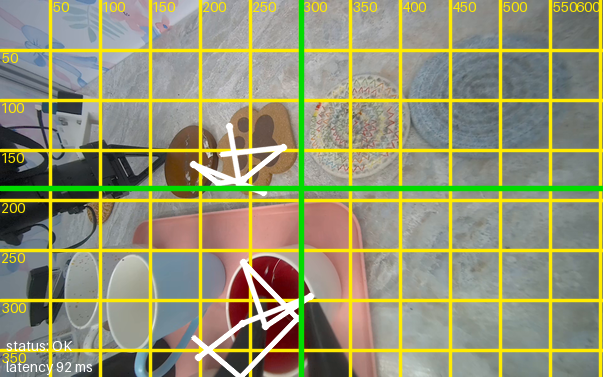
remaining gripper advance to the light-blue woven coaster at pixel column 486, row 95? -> 13.8 cm
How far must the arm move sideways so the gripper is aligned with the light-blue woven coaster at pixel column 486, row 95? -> right 17.2 cm
